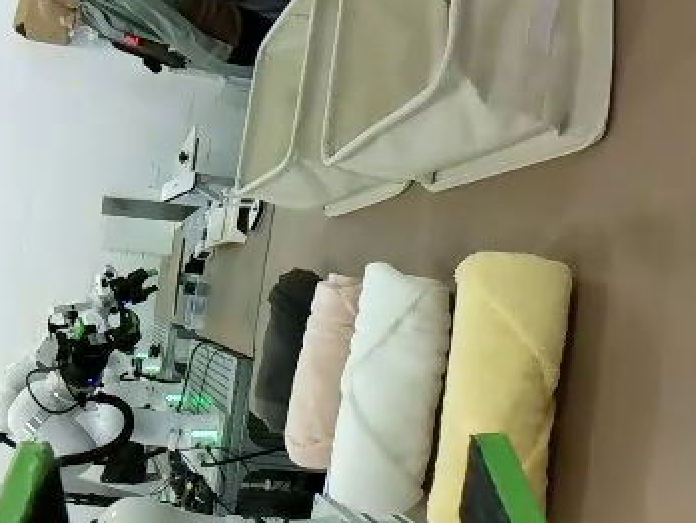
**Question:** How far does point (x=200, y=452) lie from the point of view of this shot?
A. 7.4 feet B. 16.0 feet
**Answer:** A

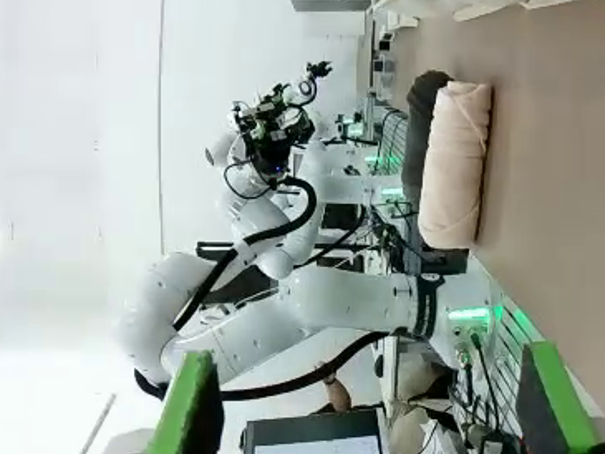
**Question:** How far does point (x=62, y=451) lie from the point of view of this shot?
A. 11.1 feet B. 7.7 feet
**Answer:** A

